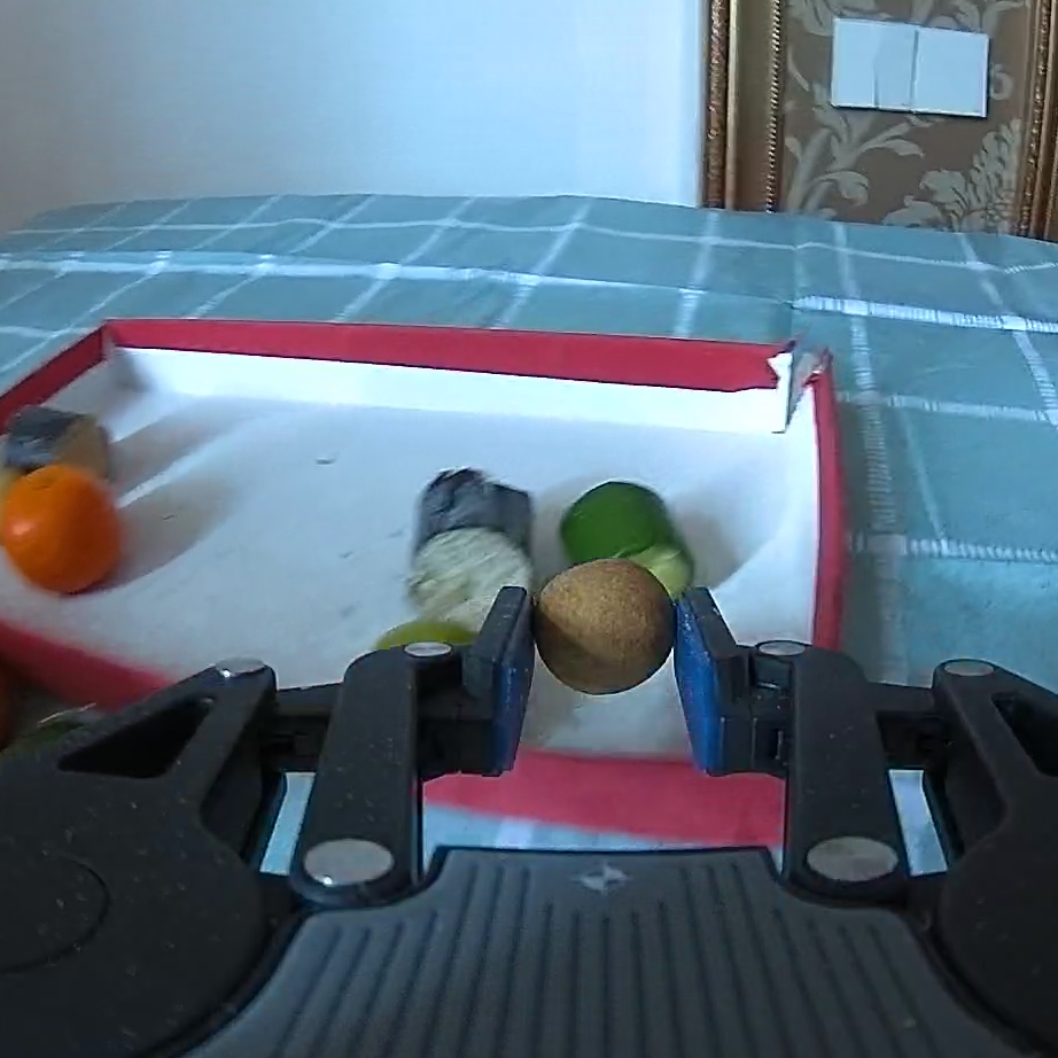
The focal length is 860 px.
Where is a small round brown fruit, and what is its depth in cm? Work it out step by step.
Location: (600, 615)
Edges: (603, 560), (603, 693)
Size in the image = 693 - 560 = 133 px
Real size ≈ 2.1 cm
Distance from the camera = focal length * real size / size in the image = 860 * 2.1 / 133 = 13.6 cm
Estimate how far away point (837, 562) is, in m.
0.207
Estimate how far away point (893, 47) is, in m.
0.754
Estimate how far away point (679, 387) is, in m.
0.320
